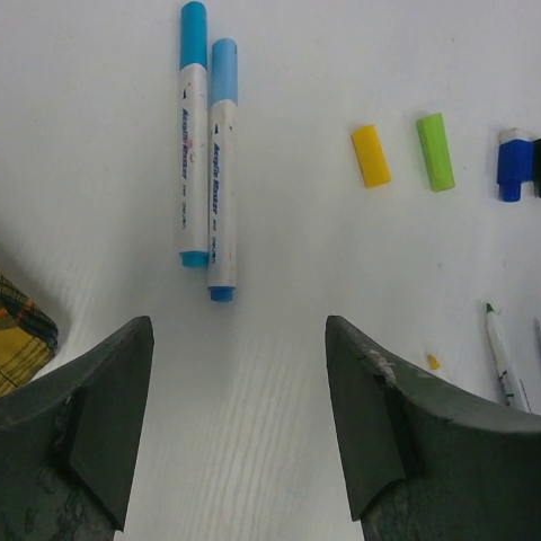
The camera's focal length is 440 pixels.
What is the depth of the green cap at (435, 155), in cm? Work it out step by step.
True size ≈ 4.0 cm
Opposite edges: (428, 116), (443, 190)
Size in pixels = √((443 - 428)² + (190 - 116)²) = 76 px
Depth = focal length · true size / size in pixels = 440 · 4.0 / 76 = 23.2 cm
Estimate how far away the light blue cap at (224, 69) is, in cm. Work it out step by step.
True size ≈ 2.8 cm
Opposite edges: (224, 38), (224, 98)
Size in pixels = 98 - 38 = 60 px
Depth = focal length · true size / size in pixels = 440 · 2.8 / 60 = 20.5 cm
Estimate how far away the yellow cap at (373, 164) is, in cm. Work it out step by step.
True size ≈ 3.1 cm
Opposite edges: (362, 127), (379, 185)
Size in pixels = √((379 - 362)² + (185 - 127)²) = 60 px
Depth = focal length · true size / size in pixels = 440 · 3.1 / 60 = 22.7 cm
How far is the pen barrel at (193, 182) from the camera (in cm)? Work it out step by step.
True size ≈ 8.7 cm
Opposite edges: (193, 63), (193, 254)
Size in pixels = 254 - 63 = 191 px
Depth = focal length · true size / size in pixels = 440 · 8.7 / 191 = 20.0 cm
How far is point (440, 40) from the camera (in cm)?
24.5
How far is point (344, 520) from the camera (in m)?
0.215
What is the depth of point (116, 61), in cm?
20.0
